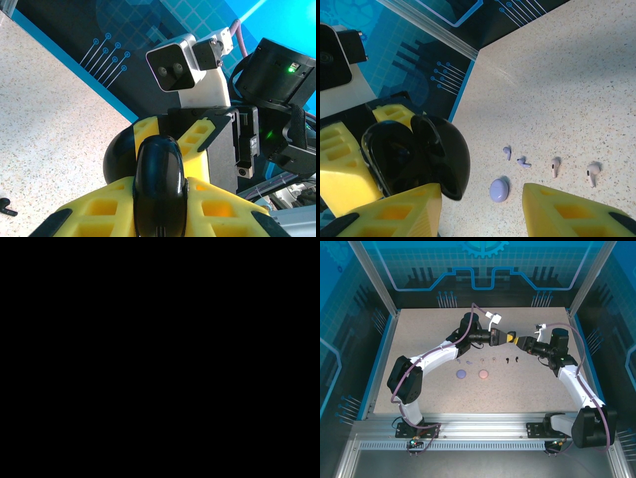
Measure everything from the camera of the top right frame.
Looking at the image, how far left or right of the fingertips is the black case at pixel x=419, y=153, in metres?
left 0.030
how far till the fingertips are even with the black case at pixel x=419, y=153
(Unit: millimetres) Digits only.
8
